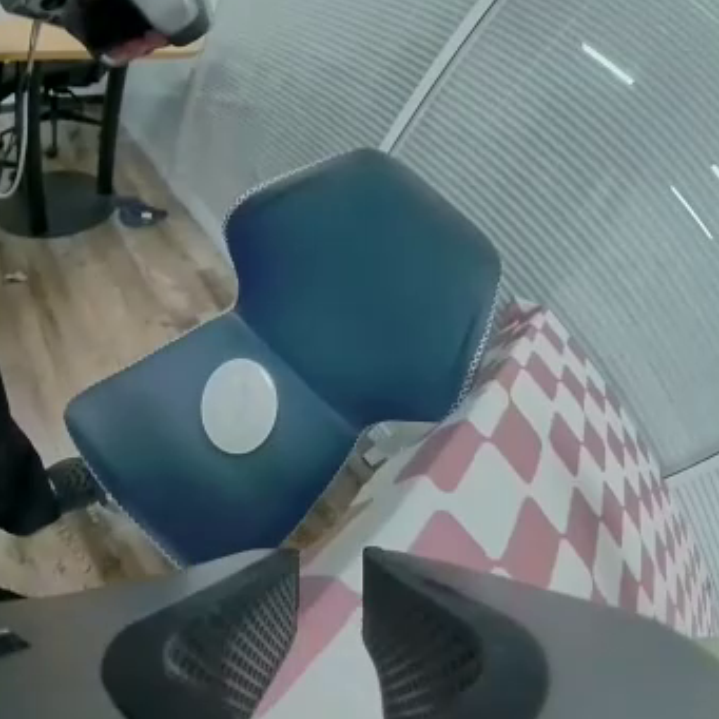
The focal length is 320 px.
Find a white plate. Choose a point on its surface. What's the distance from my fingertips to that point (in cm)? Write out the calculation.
Where the fingertips would meet: pixel (310, 543), depth ≈ 10.7 cm
White plate: pixel (241, 403), depth ≈ 54.4 cm
Ahead = object depth - fingertip depth = 54.4 - 10.7 = 43.7 cm
Right of the fingertips ≈ -14.7 cm
Down from the fingertips ≈ -3.3 cm
Total distance = √(ahead² + right² + down²) = √(43.7² + (-14.7)² + (-3.3)²) = 46.2 cm
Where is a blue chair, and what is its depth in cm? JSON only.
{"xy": [355, 281], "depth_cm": 48.8}
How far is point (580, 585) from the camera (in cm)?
24.1
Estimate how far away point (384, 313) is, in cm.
48.8
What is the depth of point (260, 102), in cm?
90.2
